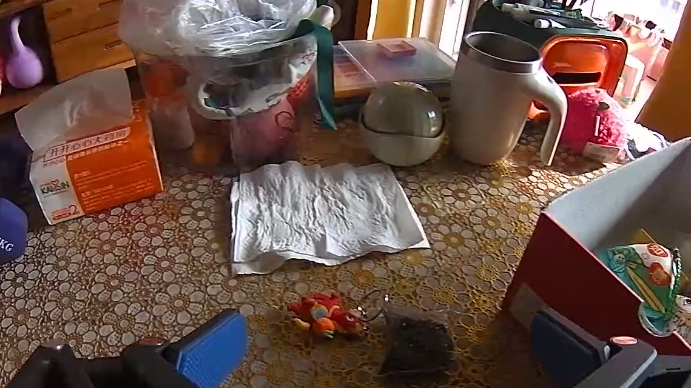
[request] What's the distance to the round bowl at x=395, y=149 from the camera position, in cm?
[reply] 45.7 centimeters
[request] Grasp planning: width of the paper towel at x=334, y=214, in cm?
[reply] 16.8 centimeters
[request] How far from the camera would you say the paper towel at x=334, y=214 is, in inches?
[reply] 16.7 inches
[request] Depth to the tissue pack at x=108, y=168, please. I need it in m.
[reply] 0.362 meters
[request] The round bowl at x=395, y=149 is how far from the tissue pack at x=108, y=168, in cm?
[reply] 28.2 centimeters
